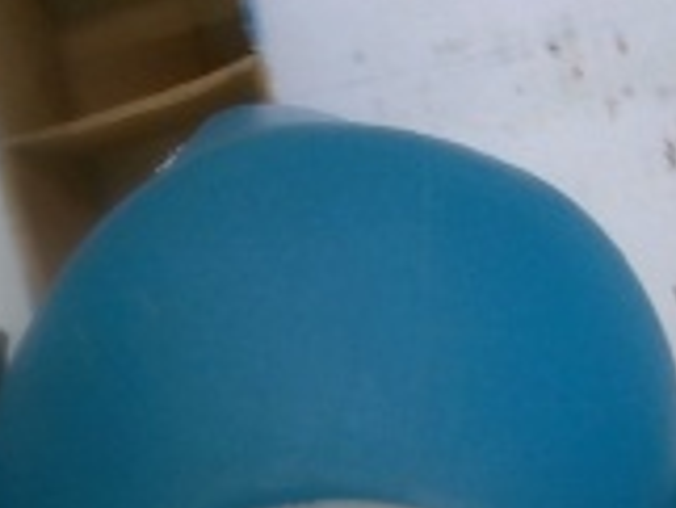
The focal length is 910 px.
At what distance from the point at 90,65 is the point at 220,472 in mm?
439

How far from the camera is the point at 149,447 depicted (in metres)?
0.067

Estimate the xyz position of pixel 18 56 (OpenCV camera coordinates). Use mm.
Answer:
(-136, -84, 379)

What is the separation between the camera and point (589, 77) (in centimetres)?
49.4

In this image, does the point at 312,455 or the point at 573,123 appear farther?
the point at 573,123

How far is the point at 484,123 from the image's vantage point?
0.492 metres

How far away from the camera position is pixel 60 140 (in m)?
0.327

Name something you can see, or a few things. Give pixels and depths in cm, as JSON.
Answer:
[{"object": "bottle", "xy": [346, 384], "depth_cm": 7.0}]

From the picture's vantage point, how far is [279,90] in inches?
19.10

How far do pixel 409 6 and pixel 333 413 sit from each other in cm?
44.2

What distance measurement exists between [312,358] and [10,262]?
0.454 m

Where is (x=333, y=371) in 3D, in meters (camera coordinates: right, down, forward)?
(0.000, 0.009, 0.070)

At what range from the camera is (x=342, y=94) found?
0.488m

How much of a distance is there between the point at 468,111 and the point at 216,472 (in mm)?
440

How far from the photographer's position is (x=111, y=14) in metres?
0.472

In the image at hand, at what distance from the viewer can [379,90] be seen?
1.604 ft

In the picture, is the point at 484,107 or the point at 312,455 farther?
the point at 484,107
